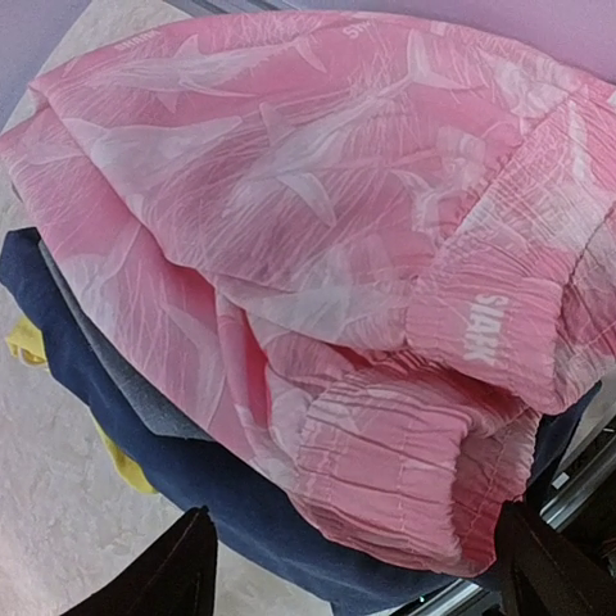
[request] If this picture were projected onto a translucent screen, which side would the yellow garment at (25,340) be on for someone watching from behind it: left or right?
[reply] Right
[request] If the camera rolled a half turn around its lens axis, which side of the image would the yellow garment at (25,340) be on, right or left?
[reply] Right
